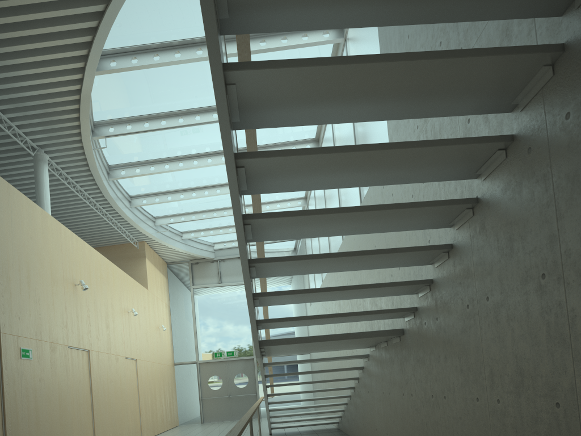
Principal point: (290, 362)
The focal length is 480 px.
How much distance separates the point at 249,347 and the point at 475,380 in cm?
1371

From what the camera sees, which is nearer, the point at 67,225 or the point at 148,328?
the point at 67,225

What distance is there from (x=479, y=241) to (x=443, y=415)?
5.05 ft

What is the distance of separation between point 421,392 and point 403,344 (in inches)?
26.7

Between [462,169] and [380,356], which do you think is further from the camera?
[380,356]

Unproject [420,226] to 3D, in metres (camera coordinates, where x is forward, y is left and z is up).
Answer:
(3.47, -0.93, 0.98)

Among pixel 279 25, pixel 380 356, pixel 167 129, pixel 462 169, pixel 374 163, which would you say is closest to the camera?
pixel 279 25

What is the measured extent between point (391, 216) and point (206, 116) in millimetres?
6558

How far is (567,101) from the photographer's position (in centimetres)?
215

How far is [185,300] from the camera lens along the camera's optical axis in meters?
16.8

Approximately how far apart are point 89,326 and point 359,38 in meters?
6.42

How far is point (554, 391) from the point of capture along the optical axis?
244cm

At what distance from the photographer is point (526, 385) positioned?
2.69 meters

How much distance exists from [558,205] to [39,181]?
8000 mm

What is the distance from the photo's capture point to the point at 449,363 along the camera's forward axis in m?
3.82

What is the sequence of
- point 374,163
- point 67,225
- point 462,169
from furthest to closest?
point 67,225
point 462,169
point 374,163

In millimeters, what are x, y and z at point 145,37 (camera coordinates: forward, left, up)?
(6442, 1938, 4344)

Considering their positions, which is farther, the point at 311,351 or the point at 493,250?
the point at 311,351

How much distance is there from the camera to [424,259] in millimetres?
3822

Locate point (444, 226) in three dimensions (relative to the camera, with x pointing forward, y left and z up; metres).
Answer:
(3.52, -1.13, 0.99)

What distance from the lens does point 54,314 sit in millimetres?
7505

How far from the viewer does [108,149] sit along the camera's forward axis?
9.22m

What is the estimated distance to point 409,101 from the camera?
2.43m
